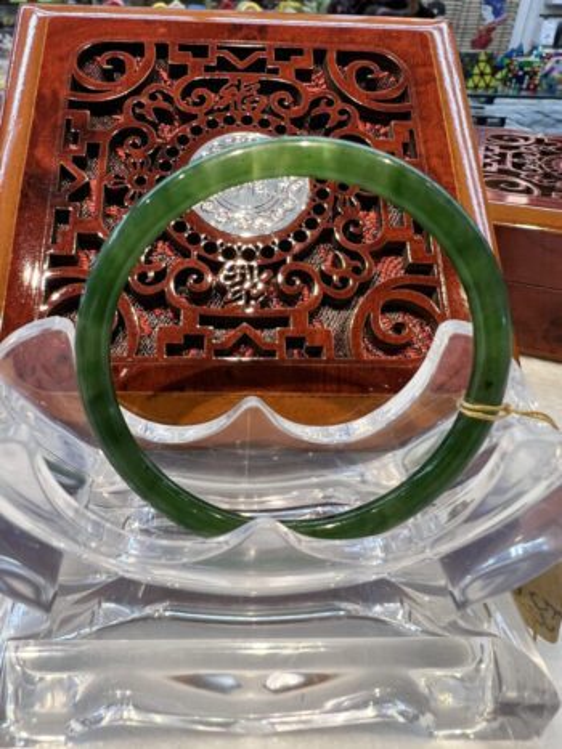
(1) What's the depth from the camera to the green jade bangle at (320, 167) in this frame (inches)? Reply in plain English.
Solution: The green jade bangle at (320, 167) sits about 6.9 inches away.
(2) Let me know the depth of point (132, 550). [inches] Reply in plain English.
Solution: It's roughly 7.0 inches from the lens.
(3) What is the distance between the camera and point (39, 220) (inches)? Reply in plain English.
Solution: It's about 9.4 inches away.
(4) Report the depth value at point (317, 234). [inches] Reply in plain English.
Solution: Depth: 9.7 inches.
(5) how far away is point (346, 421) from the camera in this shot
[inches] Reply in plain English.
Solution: 9.1 inches.
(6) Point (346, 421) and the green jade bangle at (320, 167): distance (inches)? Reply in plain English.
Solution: I'd say 2.8 inches.
